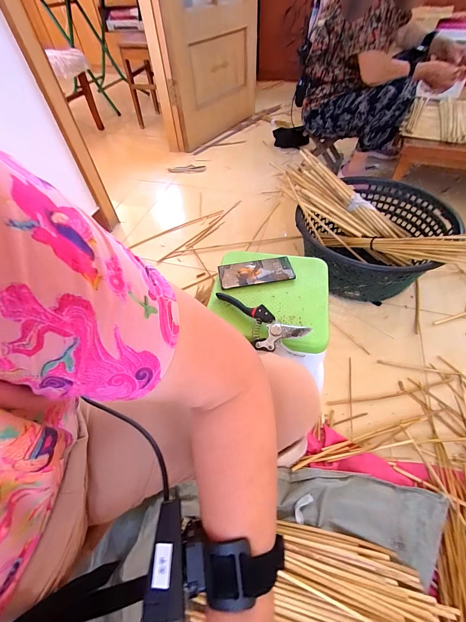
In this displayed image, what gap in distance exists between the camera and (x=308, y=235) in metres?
0.838

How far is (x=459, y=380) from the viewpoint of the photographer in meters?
0.747

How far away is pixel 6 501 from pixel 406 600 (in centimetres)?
65.9

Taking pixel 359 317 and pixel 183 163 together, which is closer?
pixel 359 317

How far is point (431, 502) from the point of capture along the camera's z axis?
22.06 inches

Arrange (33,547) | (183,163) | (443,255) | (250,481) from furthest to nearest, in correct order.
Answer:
(183,163), (443,255), (33,547), (250,481)

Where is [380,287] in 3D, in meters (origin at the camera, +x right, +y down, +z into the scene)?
(0.470, -0.074, 0.849)

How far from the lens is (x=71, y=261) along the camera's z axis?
10.8cm

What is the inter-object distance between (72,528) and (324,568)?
0.469m

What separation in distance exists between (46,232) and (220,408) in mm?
163

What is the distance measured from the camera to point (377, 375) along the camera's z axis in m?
0.773

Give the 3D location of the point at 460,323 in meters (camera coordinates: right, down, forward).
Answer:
(0.735, 0.040, 0.862)

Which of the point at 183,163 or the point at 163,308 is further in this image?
the point at 183,163

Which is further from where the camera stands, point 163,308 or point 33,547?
point 33,547

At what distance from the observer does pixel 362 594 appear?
18.59 inches

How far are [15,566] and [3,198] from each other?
326mm

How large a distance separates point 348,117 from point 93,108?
199.4 centimetres

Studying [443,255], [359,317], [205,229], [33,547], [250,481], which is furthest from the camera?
[205,229]

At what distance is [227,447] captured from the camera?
0.203 m

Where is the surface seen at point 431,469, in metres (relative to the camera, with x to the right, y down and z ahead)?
(0.459, 0.367, 0.616)

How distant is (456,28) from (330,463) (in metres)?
2.526

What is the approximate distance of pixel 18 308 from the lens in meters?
0.098

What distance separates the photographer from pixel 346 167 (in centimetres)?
139.9
